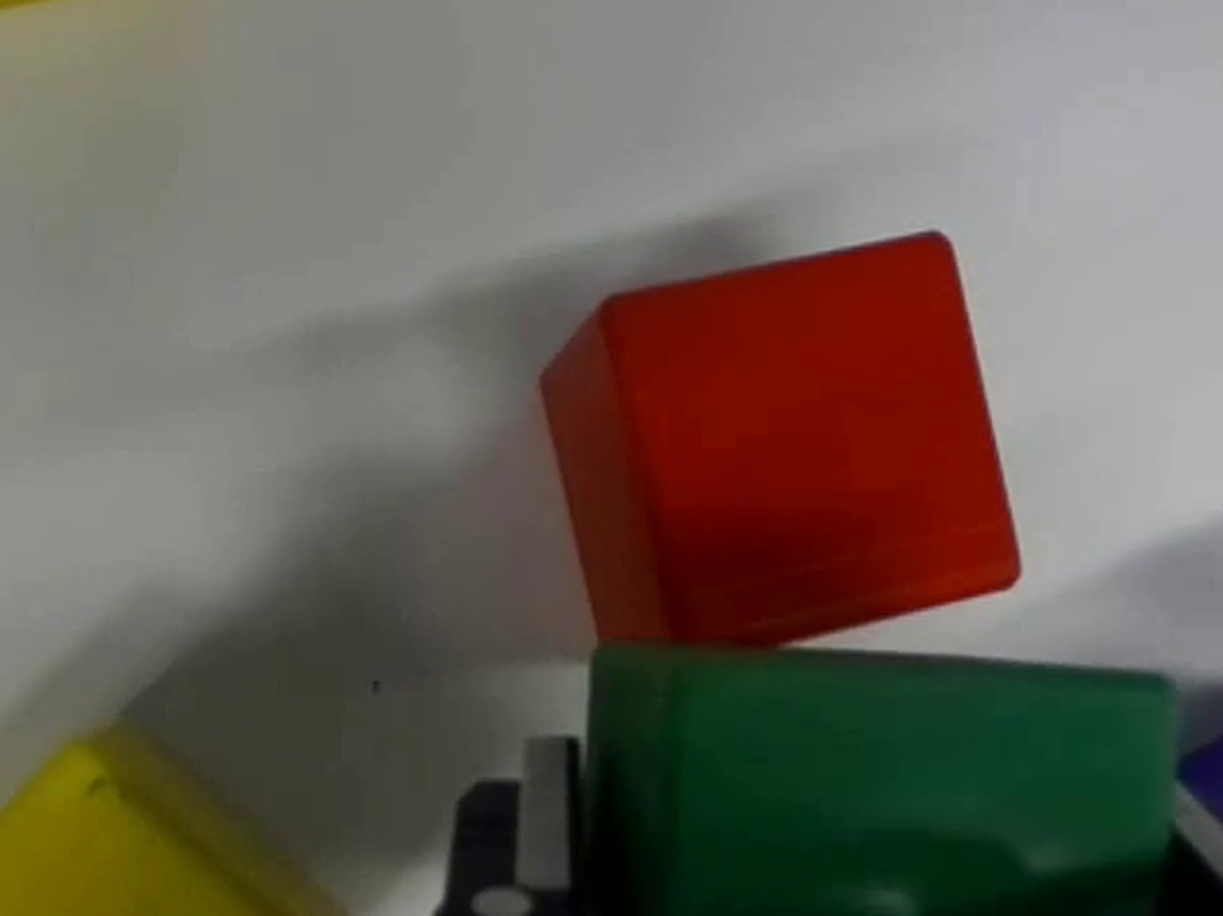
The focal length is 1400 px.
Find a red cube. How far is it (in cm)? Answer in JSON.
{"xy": [765, 399], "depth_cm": 18.3}
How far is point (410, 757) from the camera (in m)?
0.23
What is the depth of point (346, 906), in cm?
22.3
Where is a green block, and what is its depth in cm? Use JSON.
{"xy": [874, 814], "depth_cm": 13.1}
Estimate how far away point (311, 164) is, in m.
0.22
